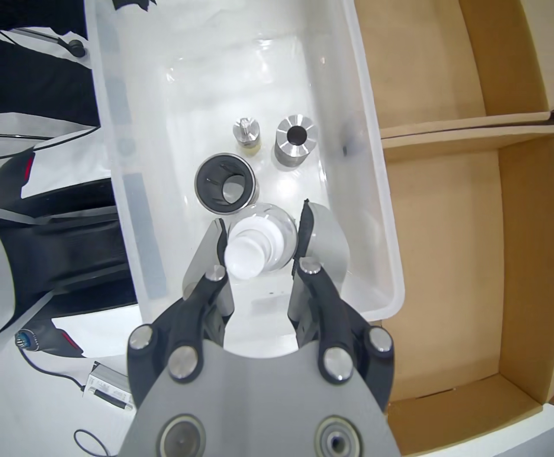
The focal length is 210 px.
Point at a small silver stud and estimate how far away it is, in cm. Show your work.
Position in the image: (245, 132)
Opposite edges: (233, 132), (259, 132)
Size in pixels = 259 - 233 = 26 px
Real size: about 2.4 cm
Depth = focal length * real size / size in pixels = 210 * 2.4 / 26 = 19.4 cm
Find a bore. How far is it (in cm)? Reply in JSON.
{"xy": [295, 141], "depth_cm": 18.7}
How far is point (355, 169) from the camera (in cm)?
17.4
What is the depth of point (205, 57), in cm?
22.9
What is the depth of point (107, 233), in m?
0.549
